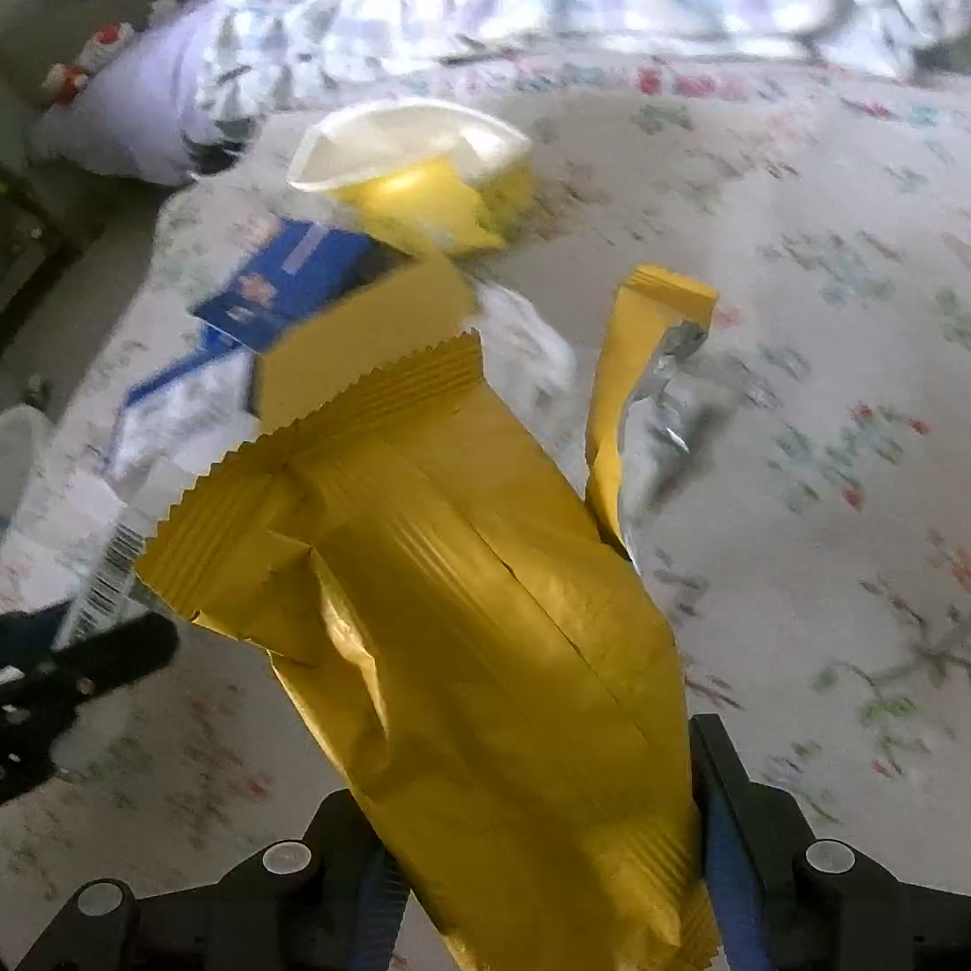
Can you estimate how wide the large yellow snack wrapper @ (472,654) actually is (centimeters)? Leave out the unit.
4.4

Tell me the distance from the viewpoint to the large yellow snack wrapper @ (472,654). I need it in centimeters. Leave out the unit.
7.3

